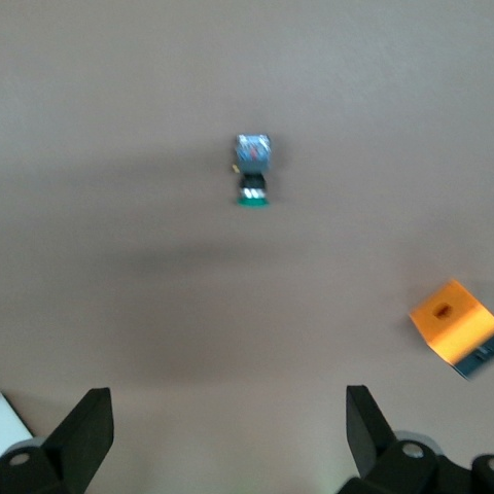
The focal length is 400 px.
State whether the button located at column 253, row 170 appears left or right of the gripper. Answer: Right
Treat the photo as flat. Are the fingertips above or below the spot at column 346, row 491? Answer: Above
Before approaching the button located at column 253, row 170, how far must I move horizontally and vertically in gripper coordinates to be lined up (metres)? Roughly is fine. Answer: Right by 0.01 metres, up by 0.11 metres
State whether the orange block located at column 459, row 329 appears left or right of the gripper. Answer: Right
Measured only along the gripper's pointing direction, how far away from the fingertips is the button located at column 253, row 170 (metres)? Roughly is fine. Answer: 0.29 metres
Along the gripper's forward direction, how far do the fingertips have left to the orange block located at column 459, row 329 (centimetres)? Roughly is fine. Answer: 26 centimetres
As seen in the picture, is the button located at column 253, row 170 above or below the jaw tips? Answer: Above
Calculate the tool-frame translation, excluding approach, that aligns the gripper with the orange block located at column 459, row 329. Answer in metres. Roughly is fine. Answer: Right by 0.23 metres, down by 0.06 metres
